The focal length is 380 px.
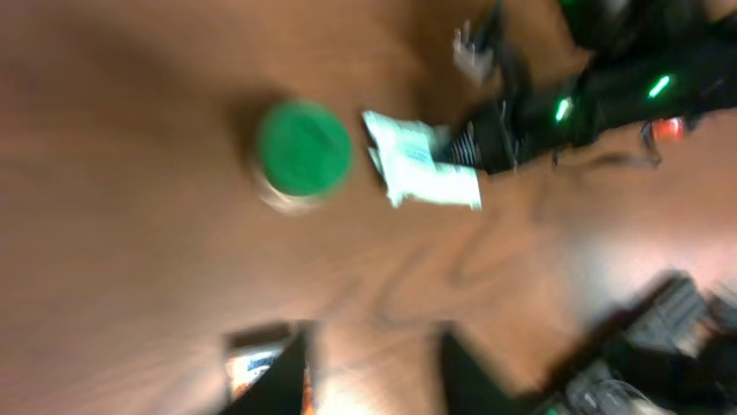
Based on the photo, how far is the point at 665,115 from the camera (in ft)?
0.83

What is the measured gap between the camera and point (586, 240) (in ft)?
1.62

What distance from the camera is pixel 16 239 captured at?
9.68 inches

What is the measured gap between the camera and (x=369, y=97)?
37.7cm

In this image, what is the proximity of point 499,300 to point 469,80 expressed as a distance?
255 mm

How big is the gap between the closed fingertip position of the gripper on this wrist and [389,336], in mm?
275

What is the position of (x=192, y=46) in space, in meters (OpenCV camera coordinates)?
(-0.149, -0.134, 0.308)

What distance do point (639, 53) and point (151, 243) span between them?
0.36 m

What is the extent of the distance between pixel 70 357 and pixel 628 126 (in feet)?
1.39

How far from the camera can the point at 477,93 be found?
44.1 cm

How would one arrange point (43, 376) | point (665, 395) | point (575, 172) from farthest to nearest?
point (575, 172) > point (665, 395) > point (43, 376)

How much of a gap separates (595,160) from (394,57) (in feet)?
1.08

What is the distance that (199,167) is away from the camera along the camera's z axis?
0.986 ft

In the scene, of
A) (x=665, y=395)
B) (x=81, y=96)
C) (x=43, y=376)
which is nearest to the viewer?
(x=43, y=376)

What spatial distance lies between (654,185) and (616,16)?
0.46 meters

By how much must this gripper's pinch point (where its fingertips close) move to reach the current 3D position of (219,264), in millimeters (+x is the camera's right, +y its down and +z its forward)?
(-121, 11, 203)

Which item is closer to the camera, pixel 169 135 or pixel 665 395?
pixel 169 135

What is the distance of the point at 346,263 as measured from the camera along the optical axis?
0.34 meters

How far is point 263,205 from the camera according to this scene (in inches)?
12.54

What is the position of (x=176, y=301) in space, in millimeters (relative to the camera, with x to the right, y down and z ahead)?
(-148, 71, 282)

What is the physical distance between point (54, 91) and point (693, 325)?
0.79m

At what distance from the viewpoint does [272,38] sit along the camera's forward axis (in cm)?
34.0

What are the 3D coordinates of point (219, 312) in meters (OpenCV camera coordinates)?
(-0.120, 0.083, 0.294)

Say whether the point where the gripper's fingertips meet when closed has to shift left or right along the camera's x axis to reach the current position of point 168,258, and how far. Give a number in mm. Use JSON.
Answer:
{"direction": "left", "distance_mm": 153}

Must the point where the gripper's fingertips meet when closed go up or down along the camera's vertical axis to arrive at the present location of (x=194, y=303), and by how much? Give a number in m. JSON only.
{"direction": "down", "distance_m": 0.040}

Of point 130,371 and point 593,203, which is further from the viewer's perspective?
point 593,203

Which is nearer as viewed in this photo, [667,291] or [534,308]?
[534,308]
